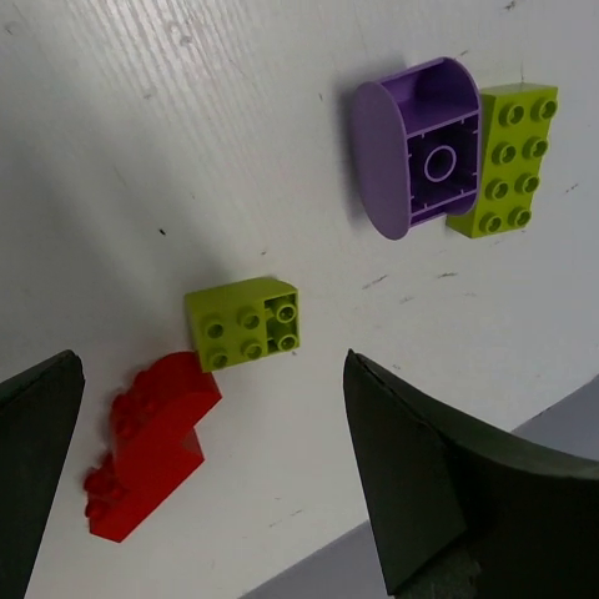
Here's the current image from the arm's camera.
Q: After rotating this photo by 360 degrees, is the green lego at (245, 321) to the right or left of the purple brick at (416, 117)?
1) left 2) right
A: 1
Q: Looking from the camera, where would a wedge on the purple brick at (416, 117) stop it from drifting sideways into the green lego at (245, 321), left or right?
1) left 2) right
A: 1
